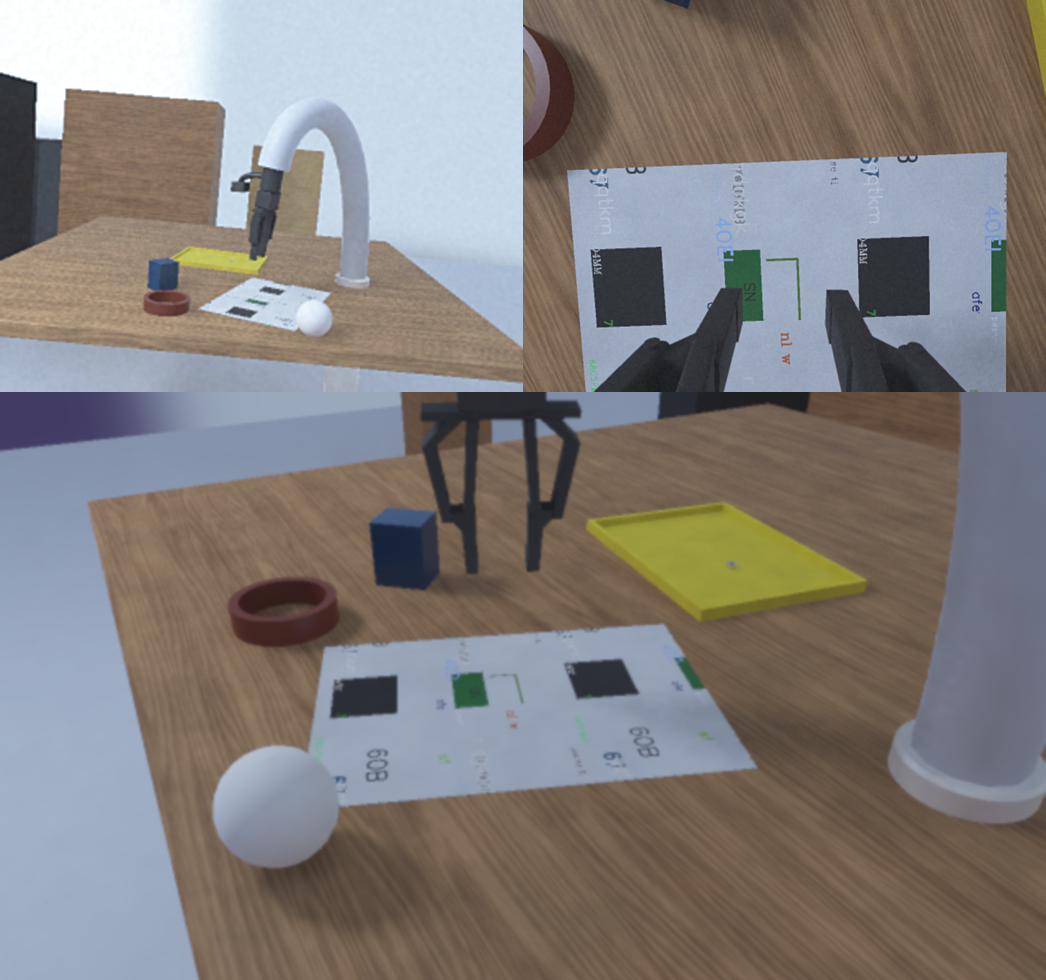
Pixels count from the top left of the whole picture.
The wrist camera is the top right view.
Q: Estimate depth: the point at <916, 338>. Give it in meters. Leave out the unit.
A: 0.239
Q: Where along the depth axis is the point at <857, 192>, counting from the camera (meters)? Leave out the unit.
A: 0.232
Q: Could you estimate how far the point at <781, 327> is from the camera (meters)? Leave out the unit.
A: 0.239
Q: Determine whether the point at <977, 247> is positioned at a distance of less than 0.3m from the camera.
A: Yes
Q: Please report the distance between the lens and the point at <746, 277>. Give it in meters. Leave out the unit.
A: 0.236
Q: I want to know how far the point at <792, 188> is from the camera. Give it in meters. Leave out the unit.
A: 0.232
